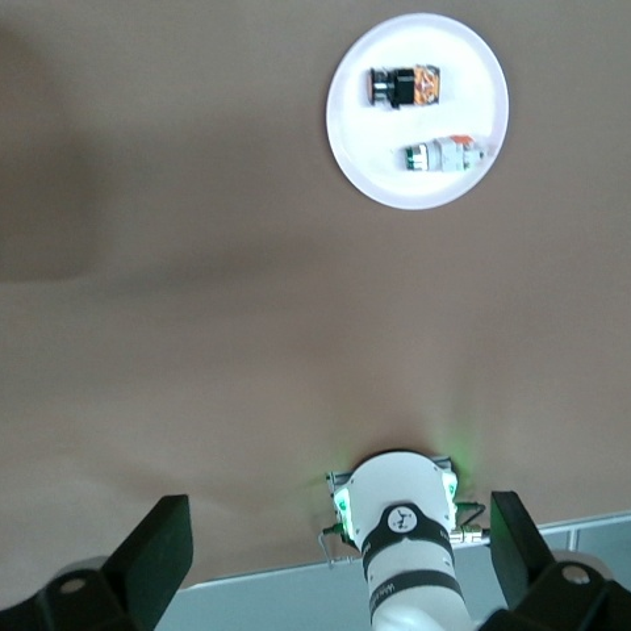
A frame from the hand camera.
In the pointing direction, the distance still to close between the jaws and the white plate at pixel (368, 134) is 0.387 metres.
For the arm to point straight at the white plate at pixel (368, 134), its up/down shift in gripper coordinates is 0.205 metres up.
